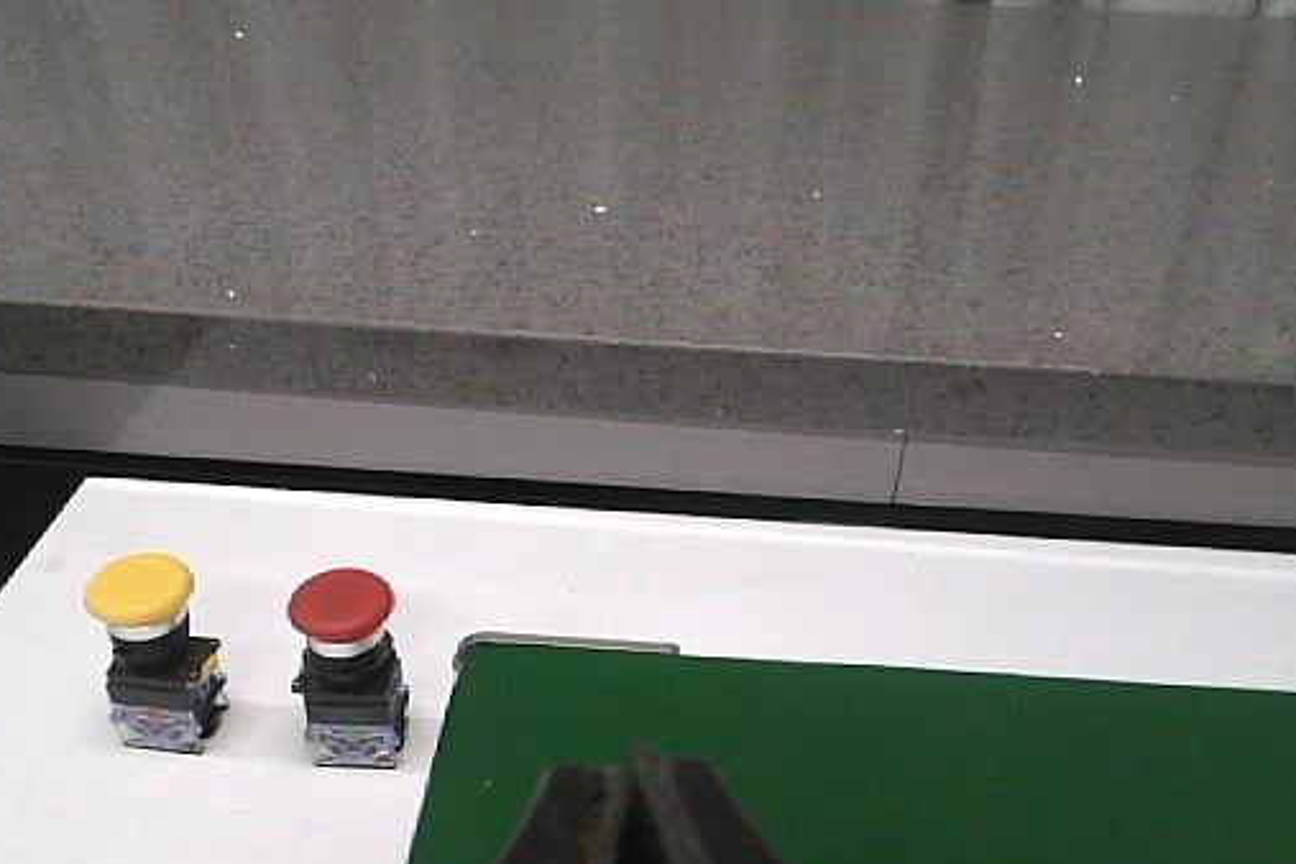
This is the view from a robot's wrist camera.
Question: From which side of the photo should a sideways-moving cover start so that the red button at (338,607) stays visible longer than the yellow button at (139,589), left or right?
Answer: left

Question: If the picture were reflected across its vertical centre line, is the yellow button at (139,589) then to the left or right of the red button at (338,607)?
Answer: right

